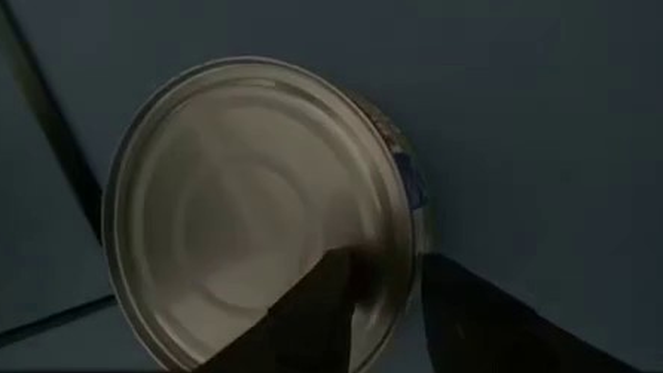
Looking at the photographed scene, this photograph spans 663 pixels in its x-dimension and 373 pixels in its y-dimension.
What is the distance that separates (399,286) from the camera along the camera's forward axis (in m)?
0.110

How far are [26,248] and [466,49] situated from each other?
0.586 ft

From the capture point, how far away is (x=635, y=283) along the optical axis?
0.370ft

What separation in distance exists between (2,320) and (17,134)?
0.077 m

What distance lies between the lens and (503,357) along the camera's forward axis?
6.4cm

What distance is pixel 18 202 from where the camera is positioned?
191mm

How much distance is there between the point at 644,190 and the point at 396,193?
60 mm

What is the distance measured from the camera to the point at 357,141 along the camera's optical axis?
110 mm

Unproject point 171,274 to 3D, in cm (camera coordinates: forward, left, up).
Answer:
(13.2, 4.3, -2.4)

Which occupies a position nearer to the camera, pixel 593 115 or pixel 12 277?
pixel 593 115

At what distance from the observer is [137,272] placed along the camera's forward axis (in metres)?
0.135

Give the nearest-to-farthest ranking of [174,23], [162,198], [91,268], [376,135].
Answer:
1. [376,135]
2. [162,198]
3. [174,23]
4. [91,268]

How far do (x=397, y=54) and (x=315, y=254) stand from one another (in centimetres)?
5.9

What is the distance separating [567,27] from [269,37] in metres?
0.082

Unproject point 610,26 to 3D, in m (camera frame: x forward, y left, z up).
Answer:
(0.112, -0.066, 0.038)

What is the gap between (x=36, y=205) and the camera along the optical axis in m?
0.187

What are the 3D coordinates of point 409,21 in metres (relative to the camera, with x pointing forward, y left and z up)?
(0.130, -0.021, 0.045)

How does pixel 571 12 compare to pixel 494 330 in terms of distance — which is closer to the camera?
pixel 494 330

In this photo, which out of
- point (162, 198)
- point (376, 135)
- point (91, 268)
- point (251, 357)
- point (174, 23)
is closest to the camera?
point (251, 357)

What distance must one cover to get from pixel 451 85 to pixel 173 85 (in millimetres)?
72

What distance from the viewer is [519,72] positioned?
0.394 ft

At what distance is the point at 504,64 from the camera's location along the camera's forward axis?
121 mm
